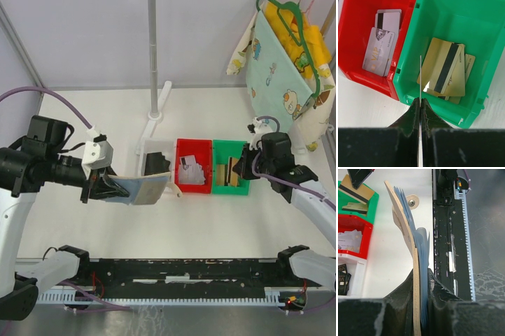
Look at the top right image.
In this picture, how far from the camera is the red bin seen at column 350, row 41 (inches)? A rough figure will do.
The depth is 10 in.
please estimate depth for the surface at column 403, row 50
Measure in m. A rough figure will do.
Roughly 0.20 m from the viewpoint.
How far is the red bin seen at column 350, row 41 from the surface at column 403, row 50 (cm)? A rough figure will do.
Around 12 cm.
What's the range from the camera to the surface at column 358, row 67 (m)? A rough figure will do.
That's 0.29 m.
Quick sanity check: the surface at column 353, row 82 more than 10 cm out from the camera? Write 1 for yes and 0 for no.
1
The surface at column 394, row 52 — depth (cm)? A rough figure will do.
Looks like 21 cm.
